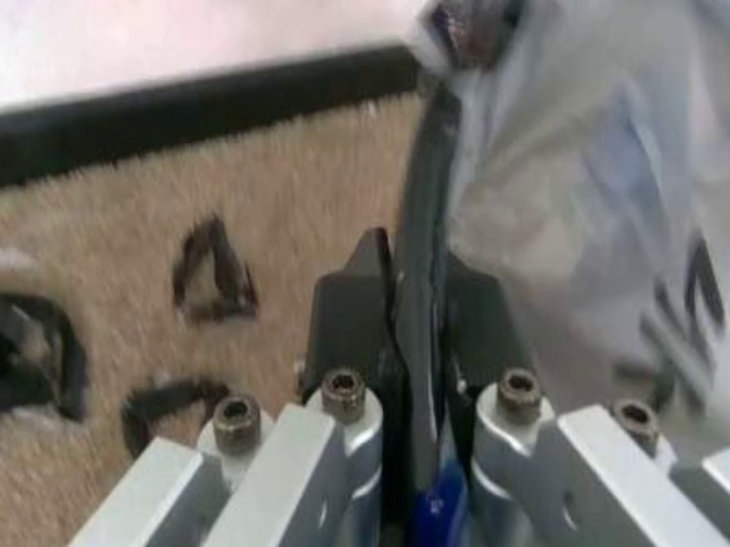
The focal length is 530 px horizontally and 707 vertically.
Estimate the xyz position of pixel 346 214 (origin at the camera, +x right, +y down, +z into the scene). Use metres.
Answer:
(-0.014, -0.036, 0.423)

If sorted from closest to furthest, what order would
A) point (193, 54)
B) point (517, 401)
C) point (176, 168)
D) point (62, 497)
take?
point (517, 401)
point (62, 497)
point (193, 54)
point (176, 168)

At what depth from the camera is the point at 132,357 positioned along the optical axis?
330 millimetres

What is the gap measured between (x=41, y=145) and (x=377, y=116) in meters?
0.257

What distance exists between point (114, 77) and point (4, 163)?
80 millimetres

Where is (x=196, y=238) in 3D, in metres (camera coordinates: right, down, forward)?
(-0.118, -0.019, 0.370)

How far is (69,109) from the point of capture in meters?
0.319

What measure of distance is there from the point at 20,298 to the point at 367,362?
0.295m

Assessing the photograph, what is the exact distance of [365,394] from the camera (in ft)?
0.313

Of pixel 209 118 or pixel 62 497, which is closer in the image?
pixel 62 497

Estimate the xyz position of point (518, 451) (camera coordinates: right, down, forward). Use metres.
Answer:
(0.025, 0.022, 0.087)

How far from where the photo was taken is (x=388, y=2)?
389 mm

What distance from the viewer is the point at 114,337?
0.330 meters

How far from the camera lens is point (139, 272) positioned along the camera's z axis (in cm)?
34.8

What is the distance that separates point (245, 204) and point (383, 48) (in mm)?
145

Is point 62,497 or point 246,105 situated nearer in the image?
point 62,497

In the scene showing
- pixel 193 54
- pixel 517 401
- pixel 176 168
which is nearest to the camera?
pixel 517 401

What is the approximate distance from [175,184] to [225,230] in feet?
0.143

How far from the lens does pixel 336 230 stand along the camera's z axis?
41.5cm

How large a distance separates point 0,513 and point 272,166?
24.1 centimetres

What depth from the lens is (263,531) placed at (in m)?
0.066

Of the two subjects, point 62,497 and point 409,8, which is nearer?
point 62,497

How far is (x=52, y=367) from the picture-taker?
1.012 feet
